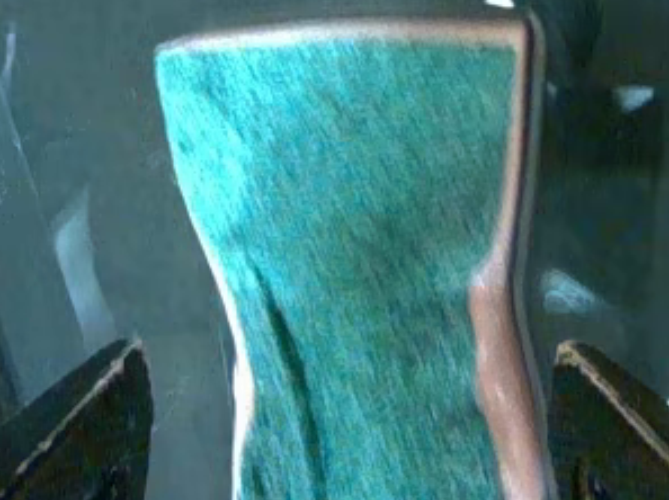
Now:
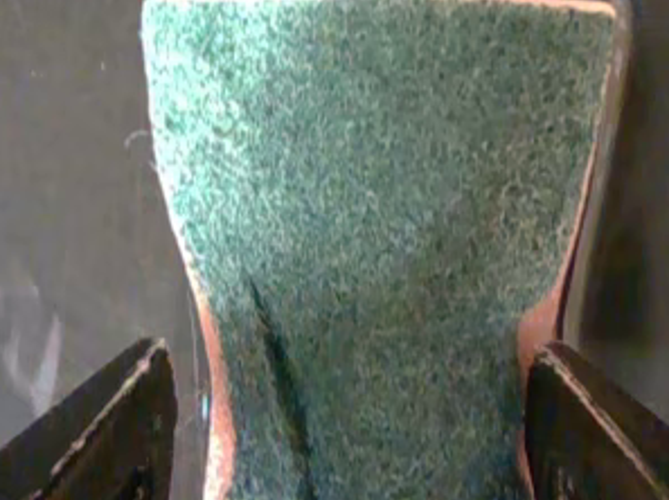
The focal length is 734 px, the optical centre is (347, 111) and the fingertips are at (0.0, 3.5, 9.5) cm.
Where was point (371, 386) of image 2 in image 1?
[346, 341]
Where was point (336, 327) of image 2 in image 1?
[318, 298]
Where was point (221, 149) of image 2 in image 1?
[224, 167]
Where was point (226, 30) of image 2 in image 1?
[221, 76]
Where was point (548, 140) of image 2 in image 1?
[469, 149]
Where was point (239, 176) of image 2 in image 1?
[239, 187]
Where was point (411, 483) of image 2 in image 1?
[382, 412]
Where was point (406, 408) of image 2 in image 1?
[373, 355]
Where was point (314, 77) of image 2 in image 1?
[288, 109]
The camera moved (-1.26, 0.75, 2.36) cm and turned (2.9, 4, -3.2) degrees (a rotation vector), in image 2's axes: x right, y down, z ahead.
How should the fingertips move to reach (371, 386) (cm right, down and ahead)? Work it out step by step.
Same point in image 1: (346, 341)
Lens distortion: small
Without the rotation = (346, 341) rotated by (-2.9, -4, 3.2) degrees = (280, 381)
Shift in x = 280 - 371 = -91 px
Pixels from centre = 280 - 347 = -67 px
Depth = (focal length × move right - pixels from centre × move ahead) / shift = (734 × (-1.26) - (-67) × 2.36) / (-91) = (-924.84 - (-158.12)) / (-91) = -766.72 / (-91) = 8.4 cm
Right of the camera = (x - centre x) × depth / focal length = (371 - 347) × 8.4 / 734 = 0.3 cm
Down from the camera = (y - centre y) × depth / focal length = (386 - 111) × 8.4 / 734 = 3.1 cm
Offset = (right, down, depth) - fingertips = (0.3, 3.1, 8.4) - (0.0, 3.5, 9.5) = (0.3, -0.4, -1.1) cm
Is that point where the fingertips would close? yes
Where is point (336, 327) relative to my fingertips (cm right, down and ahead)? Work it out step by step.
Same point in image 1: (318, 298)
Lens distortion: small
Without the rotation = (318, 298) rotated by (-2.9, -4, 3.2) degrees = (254, 336)
Shift in x = 254 - 336 = -82 px
Pixels from centre = 254 - 347 = -93 px
Depth = (focal length × move right - pixels from centre × move ahead) / shift = (734 × (-1.26) - (-93) × 2.36) / (-82) = (-924.84 - (-219.48)) / (-82) = -705.36 / (-82) = 8.6 cm
Right of the camera = (x - centre x) × depth / focal length = (336 - 347) × 8.6 / 734 = -0.1 cm
Down from the camera = (y - centre y) × depth / focal length = (327 - 111) × 8.6 / 734 = 2.5 cm
Offset = (right, down, depth) - fingertips = (-0.1, 2.5, 8.6) - (0.0, 3.5, 9.5) = (-0.1, -1.0, -0.9) cm
Is that point where the fingertips would close? maybe
